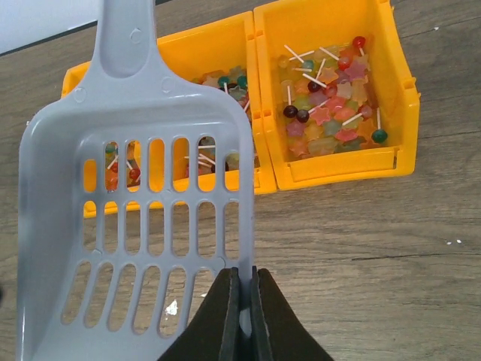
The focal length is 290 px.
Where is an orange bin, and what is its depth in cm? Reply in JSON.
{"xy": [306, 25], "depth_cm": 30.8}
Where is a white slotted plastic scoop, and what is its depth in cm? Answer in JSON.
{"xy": [129, 98], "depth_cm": 9.9}
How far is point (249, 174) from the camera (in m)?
0.086
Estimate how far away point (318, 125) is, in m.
0.315
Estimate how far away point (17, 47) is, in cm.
57.9
